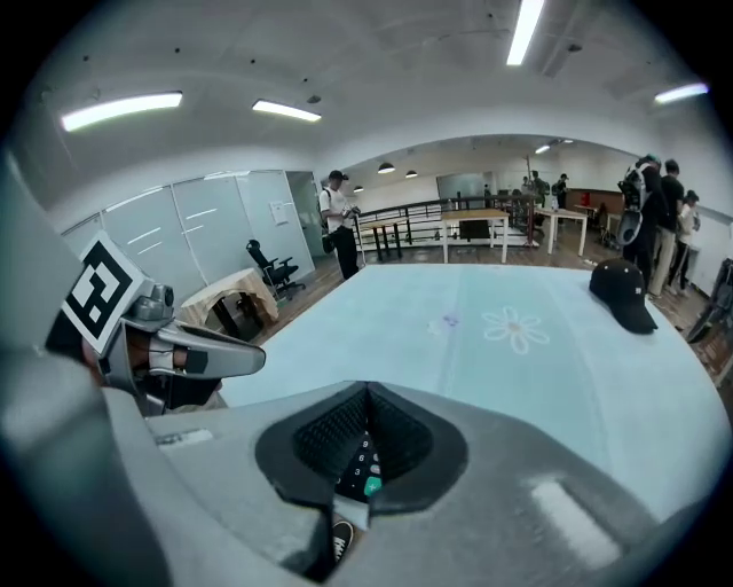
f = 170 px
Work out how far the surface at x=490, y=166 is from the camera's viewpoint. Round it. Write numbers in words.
Four hundred fifteen centimetres.
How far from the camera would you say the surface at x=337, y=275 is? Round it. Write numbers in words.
Three hundred thirty-three centimetres.
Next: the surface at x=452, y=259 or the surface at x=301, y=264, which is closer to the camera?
The surface at x=452, y=259.
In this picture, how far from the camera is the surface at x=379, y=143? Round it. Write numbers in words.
Two hundred ninety-four centimetres.
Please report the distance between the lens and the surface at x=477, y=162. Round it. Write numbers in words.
Four hundred twenty-five centimetres.
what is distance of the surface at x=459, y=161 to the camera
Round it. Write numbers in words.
Four hundred forty-five centimetres.
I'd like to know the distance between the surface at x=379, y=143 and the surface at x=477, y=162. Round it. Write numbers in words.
Three hundred seventy-five centimetres.
